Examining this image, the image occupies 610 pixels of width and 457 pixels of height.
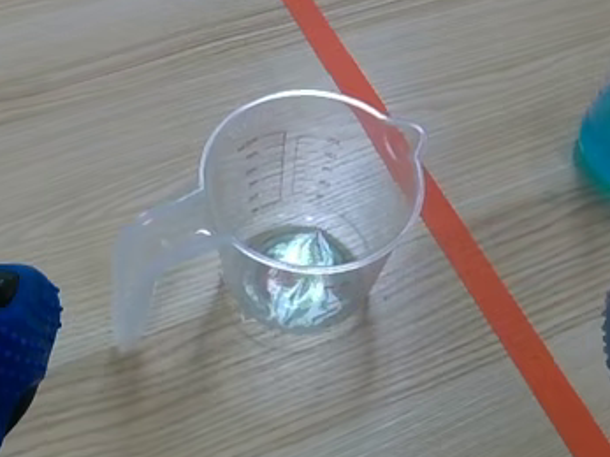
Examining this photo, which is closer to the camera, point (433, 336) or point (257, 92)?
point (433, 336)

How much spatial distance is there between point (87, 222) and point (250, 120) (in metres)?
0.118

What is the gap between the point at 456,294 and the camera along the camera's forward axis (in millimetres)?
364

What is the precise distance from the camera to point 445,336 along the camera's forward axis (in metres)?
0.351

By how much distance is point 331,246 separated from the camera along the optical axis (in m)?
0.372

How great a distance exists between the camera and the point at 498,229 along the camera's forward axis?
0.388m

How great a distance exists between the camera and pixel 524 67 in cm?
45.8

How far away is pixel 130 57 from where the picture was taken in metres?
0.438

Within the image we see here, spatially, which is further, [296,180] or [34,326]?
[296,180]

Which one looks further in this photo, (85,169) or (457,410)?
(85,169)

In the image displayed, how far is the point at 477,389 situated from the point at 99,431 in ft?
0.596

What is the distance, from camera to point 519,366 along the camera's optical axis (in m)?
0.344

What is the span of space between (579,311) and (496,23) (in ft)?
0.711

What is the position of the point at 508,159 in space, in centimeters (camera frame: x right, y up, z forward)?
(12.0, 4.1, 41.5)

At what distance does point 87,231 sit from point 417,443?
203 mm

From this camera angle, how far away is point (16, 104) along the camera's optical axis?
0.411 m

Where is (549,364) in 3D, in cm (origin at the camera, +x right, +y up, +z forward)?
(12.2, -6.8, 34.6)
